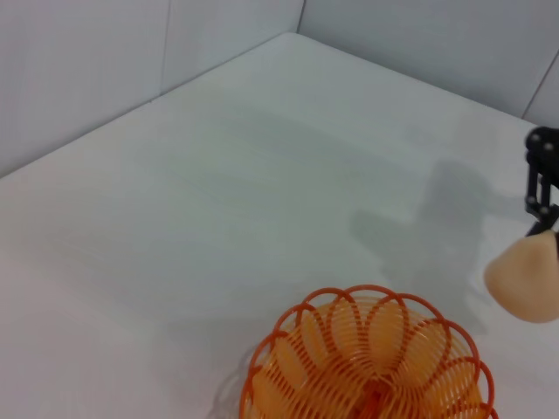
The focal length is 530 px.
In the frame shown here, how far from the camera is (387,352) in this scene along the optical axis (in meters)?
0.35

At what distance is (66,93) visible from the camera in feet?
1.51

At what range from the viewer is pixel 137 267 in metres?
0.39

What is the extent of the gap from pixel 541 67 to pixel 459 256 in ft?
1.43

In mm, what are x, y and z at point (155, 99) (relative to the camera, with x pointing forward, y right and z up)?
(585, -130, 123)

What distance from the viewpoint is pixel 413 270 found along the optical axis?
18.17 inches

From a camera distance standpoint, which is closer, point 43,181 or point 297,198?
point 43,181

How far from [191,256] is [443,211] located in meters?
0.28

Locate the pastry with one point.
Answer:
(526, 282)

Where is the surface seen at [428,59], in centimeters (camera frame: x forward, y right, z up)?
(83.3, 24.0, 23.7)

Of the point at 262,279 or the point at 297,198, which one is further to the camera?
the point at 297,198

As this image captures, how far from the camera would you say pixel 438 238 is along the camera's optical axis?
508 millimetres

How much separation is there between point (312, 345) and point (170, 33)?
1.248 feet

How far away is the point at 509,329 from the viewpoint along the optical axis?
43.1 centimetres

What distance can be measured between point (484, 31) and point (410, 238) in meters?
0.44

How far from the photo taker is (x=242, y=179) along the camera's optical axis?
508 millimetres

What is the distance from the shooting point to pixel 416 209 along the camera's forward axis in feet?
1.76

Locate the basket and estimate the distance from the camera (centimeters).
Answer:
(371,367), 34.4 centimeters
